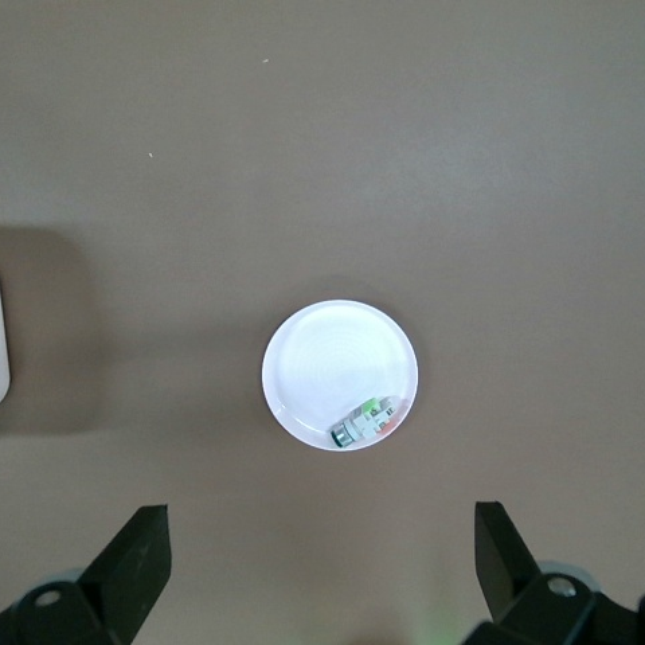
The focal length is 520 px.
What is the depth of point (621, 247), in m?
0.604
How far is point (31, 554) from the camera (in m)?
0.672
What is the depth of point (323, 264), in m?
0.609
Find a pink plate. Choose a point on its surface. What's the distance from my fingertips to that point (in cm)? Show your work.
Where the fingertips would meet: pixel (322, 514), depth ≈ 16.4 cm
Pink plate: pixel (328, 352), depth ≈ 62.5 cm
Forward = object depth - fingertip depth = 62.5 - 16.4 = 46.1 cm
Right of the fingertips ≈ -2.2 cm
Down from the fingertips ≈ -2.6 cm
Total distance = √(forward² + right² + down²) = √(46.1² + (-2.2)² + (-2.6)²) = 46.2 cm
